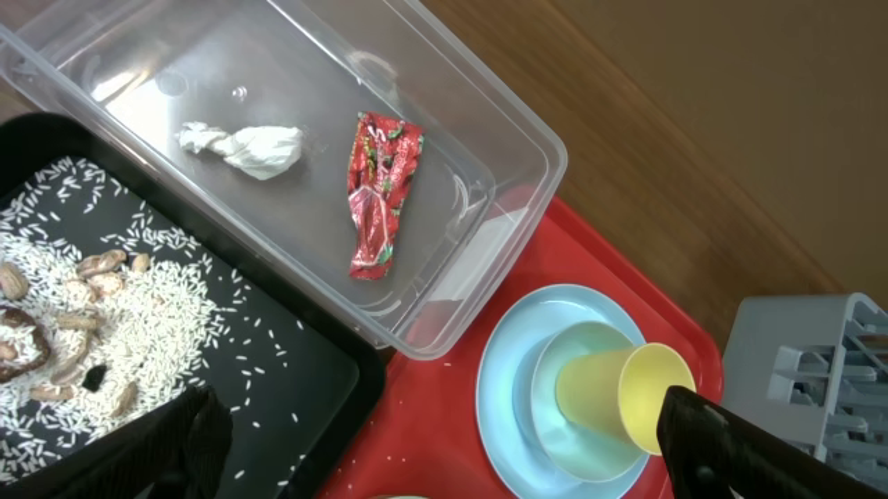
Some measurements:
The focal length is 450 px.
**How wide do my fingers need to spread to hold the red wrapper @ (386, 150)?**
4.2 cm

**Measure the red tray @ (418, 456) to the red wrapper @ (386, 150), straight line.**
23.6 cm

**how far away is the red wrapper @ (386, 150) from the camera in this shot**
35.8 cm

